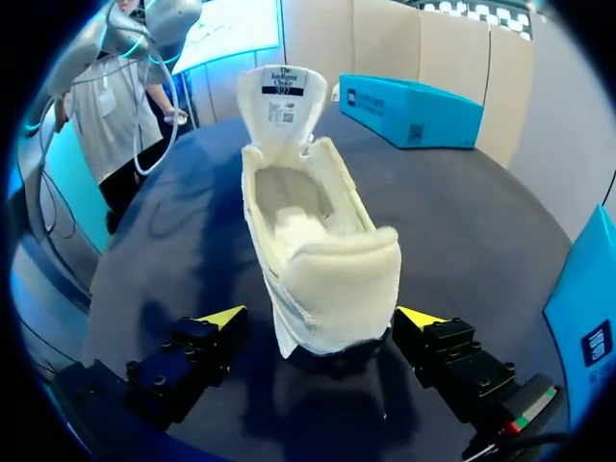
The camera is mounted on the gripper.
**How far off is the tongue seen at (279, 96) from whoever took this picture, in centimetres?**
14.0 cm

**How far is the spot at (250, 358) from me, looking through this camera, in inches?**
5.5 in

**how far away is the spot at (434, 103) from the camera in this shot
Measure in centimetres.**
31.1 cm

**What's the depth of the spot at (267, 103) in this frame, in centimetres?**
14.1 cm

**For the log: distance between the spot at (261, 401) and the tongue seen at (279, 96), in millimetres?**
251 mm

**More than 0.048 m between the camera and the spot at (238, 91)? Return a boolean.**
true

